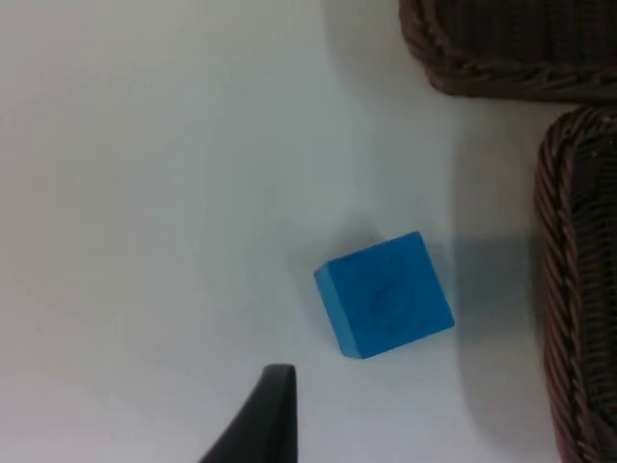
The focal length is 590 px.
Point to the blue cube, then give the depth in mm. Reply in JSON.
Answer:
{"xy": [385, 295], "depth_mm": 279}

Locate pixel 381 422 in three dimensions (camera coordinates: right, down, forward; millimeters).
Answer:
(36, 95, 315)

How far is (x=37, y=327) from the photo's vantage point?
300 millimetres

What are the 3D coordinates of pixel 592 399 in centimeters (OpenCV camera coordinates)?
(5.1, 2.9, 10.9)

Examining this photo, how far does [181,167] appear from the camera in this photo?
12.85 inches

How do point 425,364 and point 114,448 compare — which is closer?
point 114,448

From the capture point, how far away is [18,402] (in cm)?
29.3

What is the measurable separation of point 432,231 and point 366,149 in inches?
2.39

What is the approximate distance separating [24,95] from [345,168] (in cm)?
17.9

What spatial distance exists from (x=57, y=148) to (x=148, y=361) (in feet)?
0.407

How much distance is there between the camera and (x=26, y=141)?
1.042 ft

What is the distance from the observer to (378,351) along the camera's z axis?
27.4cm

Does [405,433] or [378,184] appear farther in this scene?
[378,184]

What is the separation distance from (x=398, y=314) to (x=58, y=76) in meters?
0.224

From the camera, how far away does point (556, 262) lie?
28.0 cm

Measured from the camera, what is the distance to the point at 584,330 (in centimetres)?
32.8

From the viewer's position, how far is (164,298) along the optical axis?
1.023 ft

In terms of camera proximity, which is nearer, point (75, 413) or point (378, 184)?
point (75, 413)
